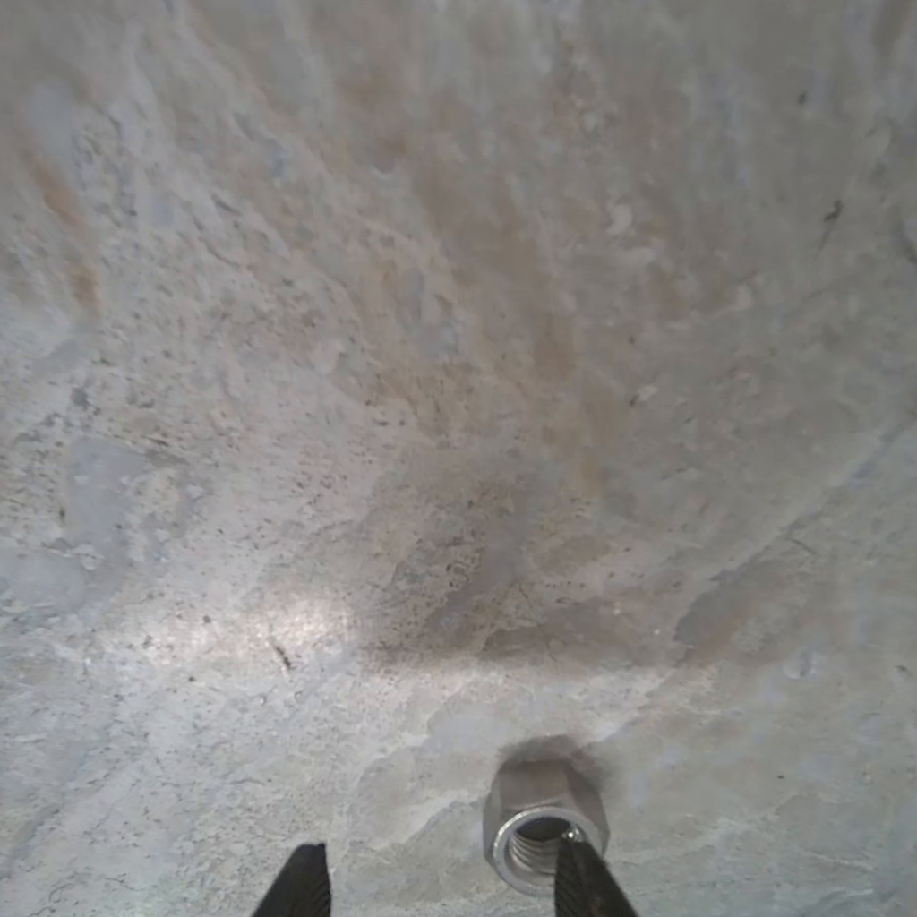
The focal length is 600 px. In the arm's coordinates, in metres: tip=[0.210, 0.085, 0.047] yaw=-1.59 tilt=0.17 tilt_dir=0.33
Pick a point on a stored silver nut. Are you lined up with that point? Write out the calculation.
Stored silver nut: pixel (545, 804)
Going straight down, the gripper lands at: (445, 725)
Offset right in the picture ≈ 0.022 m
Offset up in the picture ≈ -0.013 m
Picture right, in the arm's axes = (cos(yaw), sin(yaw)) = (cos(-1.59), sin(-1.59)) = (-0.019, -1.000)
Picture up, in the arm's axes = (-sin(yaw), cos(yaw)) = (1.000, -0.019)
Move = offset right × picture right + offset up × picture up = 0.022 × (-0.019, -1.000) + (-0.013) × (1.000, -0.019) = (-0.013, -0.022) m
Target = tip + move = (0.210, 0.085) + (-0.013, -0.022) = (0.197, 0.063) m
Distance to move = √((-0.013)² + (-0.022)²) = 0.026 m
Lined up (within 0.02 m)? 0.026 ≥ 0.02, so no
